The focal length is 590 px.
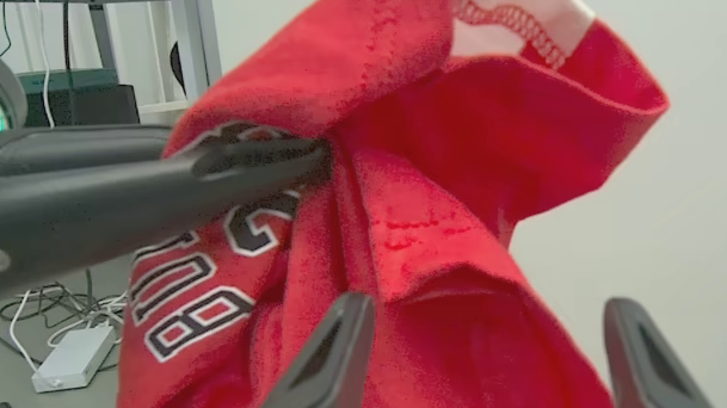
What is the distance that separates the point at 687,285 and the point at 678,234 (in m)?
0.061

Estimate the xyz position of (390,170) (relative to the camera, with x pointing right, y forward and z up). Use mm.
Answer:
(6, 126, 7)

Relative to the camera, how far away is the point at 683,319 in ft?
1.999

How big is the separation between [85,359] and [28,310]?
1.236 ft

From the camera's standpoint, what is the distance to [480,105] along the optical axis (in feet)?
0.403

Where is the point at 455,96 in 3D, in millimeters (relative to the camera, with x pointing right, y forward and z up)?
(19, 123, 22)

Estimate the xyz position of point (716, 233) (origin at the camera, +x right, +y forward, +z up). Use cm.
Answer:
(37.5, 56.9, -2.6)

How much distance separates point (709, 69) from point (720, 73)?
0.036ft

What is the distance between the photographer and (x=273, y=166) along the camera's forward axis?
131 mm

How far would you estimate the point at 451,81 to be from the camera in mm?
121

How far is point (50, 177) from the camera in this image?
0.132 m

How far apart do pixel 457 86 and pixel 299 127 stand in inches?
1.27

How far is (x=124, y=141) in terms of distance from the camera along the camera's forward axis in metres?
0.146

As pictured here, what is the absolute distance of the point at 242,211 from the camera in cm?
13.4

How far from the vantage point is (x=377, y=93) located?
0.115 metres

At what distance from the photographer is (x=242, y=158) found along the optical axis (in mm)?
131

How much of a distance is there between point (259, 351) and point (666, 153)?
0.576 meters

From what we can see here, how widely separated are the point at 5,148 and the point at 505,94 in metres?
0.106
